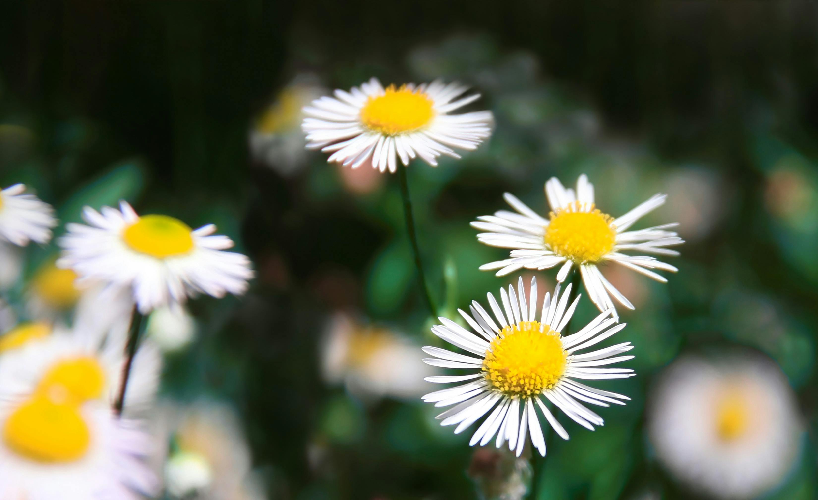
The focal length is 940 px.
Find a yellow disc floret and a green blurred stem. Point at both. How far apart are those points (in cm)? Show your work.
Yellow disc floret: pixel (525, 359), depth ≈ 8.8 cm
Green blurred stem: pixel (414, 237), depth ≈ 9.9 cm
Offset in the image plane ≈ 1.5 cm
Depth offset = 9.9 − 8.8 = 1.1 cm
Straight-line distance = √(offset in the image plane² + depth offset²) = √(1.5² + 1.1²) = 1.9 cm
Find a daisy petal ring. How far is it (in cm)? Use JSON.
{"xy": [524, 368], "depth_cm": 8.7}
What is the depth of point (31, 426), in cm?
8.2
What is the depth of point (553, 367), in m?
0.09
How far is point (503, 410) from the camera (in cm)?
8.8
